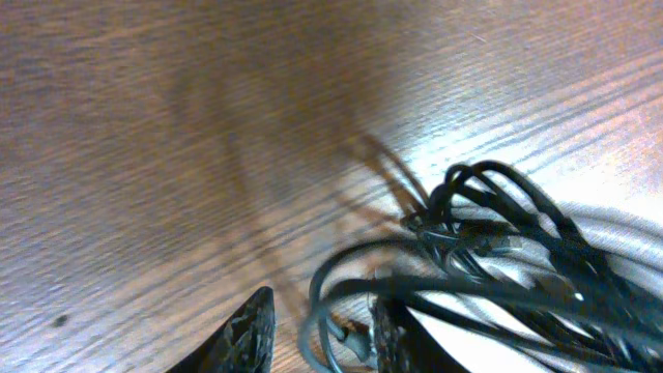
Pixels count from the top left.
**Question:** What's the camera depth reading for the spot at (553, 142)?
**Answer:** around 17.2 cm

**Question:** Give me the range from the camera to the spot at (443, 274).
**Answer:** around 15.8 cm

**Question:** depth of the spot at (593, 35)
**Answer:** around 16.8 cm

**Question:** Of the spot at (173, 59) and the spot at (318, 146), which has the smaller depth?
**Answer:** the spot at (173, 59)

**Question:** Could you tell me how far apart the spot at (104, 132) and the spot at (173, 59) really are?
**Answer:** around 2.9 cm

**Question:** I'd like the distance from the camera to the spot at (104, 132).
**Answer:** around 9.5 cm

